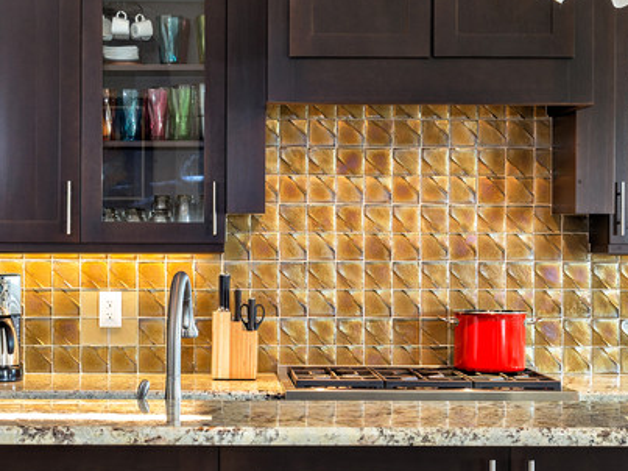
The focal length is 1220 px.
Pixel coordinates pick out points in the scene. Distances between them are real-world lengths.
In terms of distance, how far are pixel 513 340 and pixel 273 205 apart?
0.92m

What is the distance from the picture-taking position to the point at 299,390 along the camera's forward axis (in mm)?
3709

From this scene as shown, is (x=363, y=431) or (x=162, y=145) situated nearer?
(x=363, y=431)

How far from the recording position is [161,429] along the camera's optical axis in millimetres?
2183

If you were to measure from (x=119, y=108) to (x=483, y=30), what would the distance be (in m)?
1.16

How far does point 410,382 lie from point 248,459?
1.63 metres

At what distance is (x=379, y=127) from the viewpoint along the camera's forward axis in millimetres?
4261

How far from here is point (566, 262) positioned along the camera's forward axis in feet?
14.2

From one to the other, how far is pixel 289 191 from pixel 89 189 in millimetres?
738

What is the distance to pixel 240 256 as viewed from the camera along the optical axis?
422 cm

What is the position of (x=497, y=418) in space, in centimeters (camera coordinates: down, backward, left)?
(34, -232, -34)

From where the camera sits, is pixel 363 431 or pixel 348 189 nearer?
pixel 363 431

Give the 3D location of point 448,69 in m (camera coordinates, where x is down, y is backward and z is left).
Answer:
(-0.51, -3.75, -0.40)

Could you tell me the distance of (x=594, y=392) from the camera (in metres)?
3.81

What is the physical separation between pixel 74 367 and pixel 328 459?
210cm

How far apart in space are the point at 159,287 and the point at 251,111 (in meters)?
0.74

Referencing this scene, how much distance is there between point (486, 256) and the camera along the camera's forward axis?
14.1 ft

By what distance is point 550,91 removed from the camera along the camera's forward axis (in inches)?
150

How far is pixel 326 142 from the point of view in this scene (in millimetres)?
4243

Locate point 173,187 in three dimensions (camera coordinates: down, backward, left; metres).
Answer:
(-0.15, -3.89, 0.45)

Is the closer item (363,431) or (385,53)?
(363,431)
